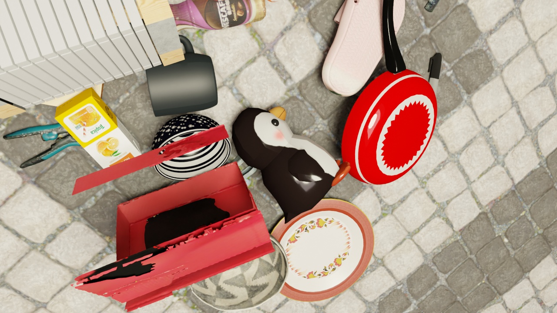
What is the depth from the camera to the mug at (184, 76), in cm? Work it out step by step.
Edge pixels: (181, 35), (181, 113)
Actual size parallel to the image plane ≈ 11.8 cm
Size in the image = 113 - 35 = 78 px
Focal length ≈ 400 px
Depth = focal length * actual size / size in the image = 400 * 11.8 / 78 = 60.5 cm
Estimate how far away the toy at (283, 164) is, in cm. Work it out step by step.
Edge pixels: (238, 114), (322, 199)
Actual size parallel to the image plane ≈ 19.3 cm
Size in the image = sqrt((322 - 238)^2 + (199 - 114)^2) = 120 px
Depth = focal length * actual size / size in the image = 400 * 19.3 / 120 = 64.3 cm
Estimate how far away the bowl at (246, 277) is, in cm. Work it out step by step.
Edge pixels: (203, 303), (286, 253)
Actual size parallel to the image plane ≈ 17.2 cm
Size in the image = sqrt((286 - 203)^2 + (303 - 253)^2) = 97 px
Depth = focal length * actual size / size in the image = 400 * 17.2 / 97 = 70.9 cm
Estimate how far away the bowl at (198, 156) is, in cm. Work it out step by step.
Edge pixels: (151, 147), (231, 147)
Actual size parallel to the image plane ≈ 12.5 cm
Size in the image = 231 - 151 = 80 px
Depth = focal length * actual size / size in the image = 400 * 12.5 / 80 = 62.5 cm
